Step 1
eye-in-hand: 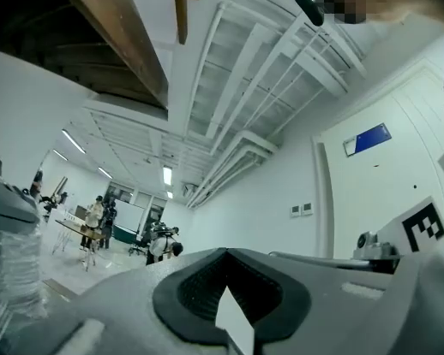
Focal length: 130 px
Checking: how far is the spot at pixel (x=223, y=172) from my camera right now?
6.9 ft.
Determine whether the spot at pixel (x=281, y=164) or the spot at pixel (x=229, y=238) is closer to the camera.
The spot at pixel (x=281, y=164).
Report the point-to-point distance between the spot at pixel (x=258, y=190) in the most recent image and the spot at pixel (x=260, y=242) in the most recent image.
2.0 ft.
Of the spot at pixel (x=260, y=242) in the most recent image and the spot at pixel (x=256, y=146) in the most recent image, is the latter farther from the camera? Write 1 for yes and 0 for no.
1
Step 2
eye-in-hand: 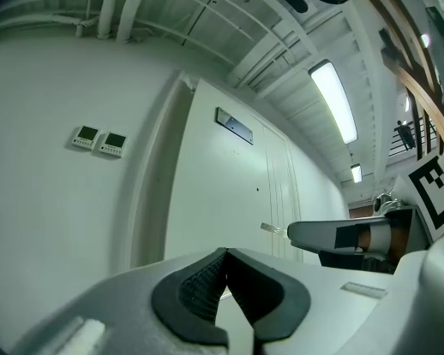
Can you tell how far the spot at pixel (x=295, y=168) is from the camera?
3.6 ft.
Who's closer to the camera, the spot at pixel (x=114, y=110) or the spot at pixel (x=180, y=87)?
The spot at pixel (x=114, y=110).
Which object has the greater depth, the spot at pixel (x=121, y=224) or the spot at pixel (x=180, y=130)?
The spot at pixel (x=180, y=130).
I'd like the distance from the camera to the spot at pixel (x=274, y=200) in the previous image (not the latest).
3.9 ft.
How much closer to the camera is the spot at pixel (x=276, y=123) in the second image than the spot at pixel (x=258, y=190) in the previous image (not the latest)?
1.0 ft.
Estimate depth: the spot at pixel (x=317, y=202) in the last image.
4.2 ft.
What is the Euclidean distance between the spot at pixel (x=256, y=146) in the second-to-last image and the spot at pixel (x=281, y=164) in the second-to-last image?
1.2 ft.
